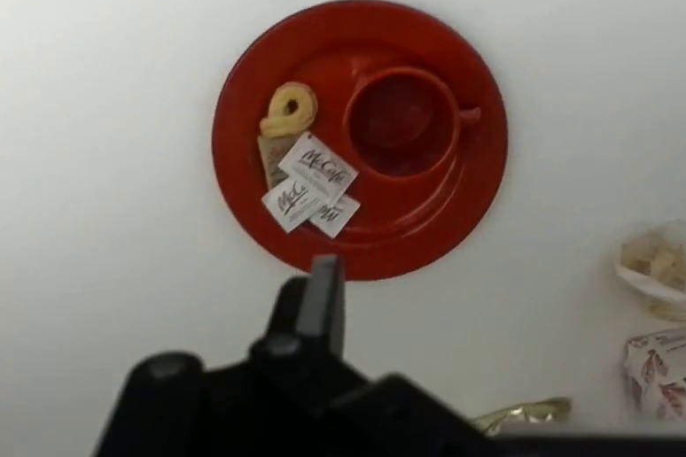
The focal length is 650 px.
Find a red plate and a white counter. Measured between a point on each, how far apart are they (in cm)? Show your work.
Red plate: at (468, 202), depth ~ 60.0 cm
White counter: at (78, 158), depth ~ 57.2 cm
Difference in the image plane ~ 34.8 cm
Depth difference = 60.0 - 57.2 = 2.8 cm
Straight-line distance = sqrt(difference in the image plane**2 + depth difference**2) = sqrt(34.8**2 + 2.8**2) = 34.9 cm
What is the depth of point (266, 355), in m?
0.111
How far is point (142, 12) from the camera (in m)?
0.533
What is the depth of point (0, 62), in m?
0.536
